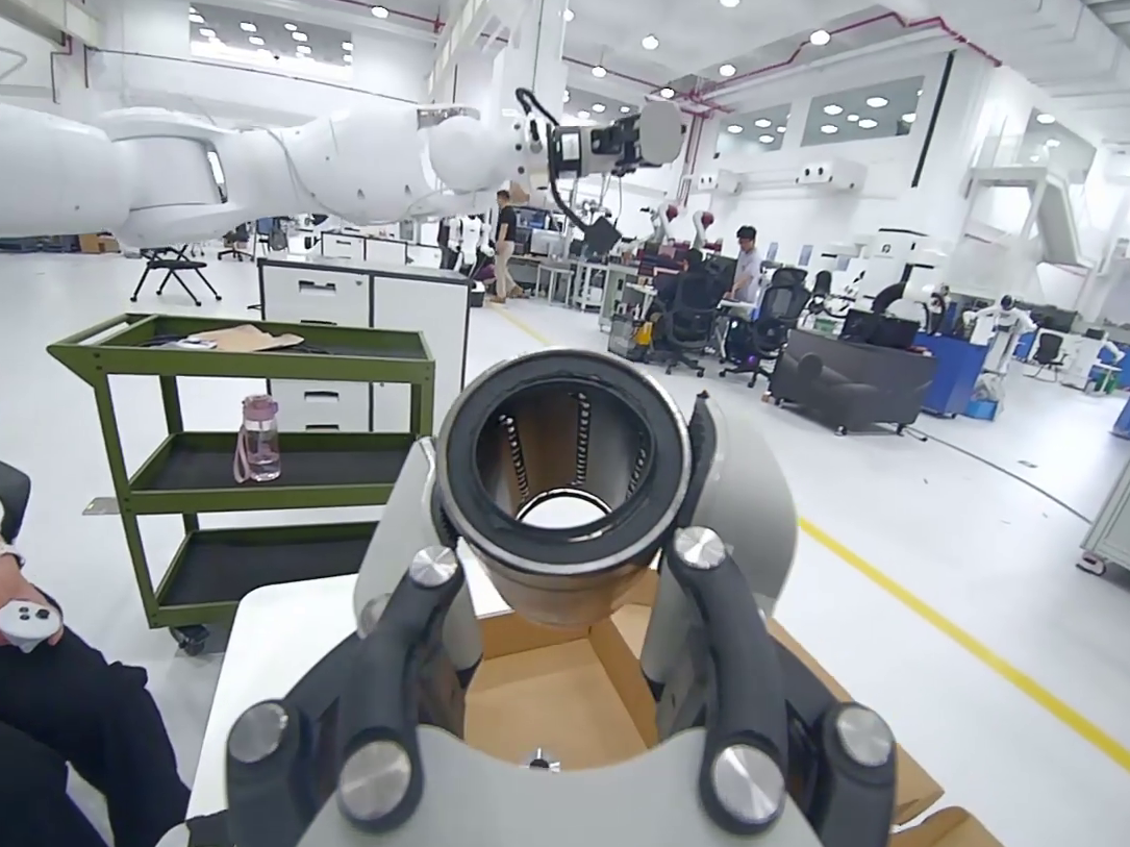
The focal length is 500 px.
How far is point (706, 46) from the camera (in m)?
5.099
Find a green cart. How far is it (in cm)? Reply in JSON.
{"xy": [325, 469], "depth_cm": 128.3}
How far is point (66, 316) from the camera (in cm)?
313.2
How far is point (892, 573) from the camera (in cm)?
175.0
